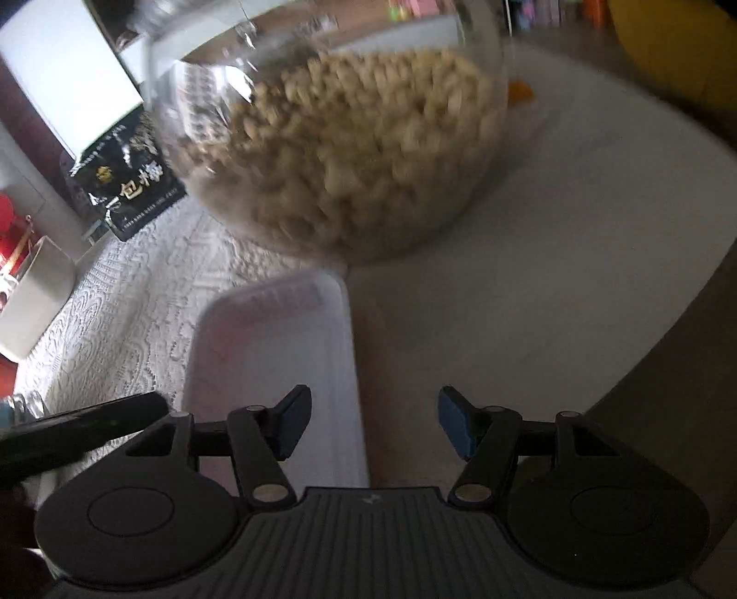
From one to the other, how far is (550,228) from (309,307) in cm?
19.4

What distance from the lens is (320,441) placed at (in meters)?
0.201

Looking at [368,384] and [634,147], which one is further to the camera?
[634,147]

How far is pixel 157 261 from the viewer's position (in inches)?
14.33

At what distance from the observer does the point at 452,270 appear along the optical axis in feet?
0.790

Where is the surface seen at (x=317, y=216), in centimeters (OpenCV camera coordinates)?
(-3.2, -5.5, 19.7)

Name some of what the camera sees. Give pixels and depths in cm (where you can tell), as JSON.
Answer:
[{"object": "pale mat", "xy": [553, 258], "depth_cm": 22.3}, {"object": "black printed box", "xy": [129, 184], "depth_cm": 38.9}, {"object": "white box", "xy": [32, 295]}]

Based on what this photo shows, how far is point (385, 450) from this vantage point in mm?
189

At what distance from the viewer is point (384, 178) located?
0.608ft

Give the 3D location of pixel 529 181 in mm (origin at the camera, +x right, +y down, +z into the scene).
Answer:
(141, -114, 268)

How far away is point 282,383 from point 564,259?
221mm

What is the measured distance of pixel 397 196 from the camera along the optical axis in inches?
7.80

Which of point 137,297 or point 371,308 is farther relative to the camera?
point 137,297

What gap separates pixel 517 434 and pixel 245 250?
297 mm

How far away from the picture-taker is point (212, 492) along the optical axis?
1.99 inches

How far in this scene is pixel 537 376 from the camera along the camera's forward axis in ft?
0.612

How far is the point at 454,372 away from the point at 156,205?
47.4 centimetres

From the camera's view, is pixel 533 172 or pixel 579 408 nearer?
pixel 579 408
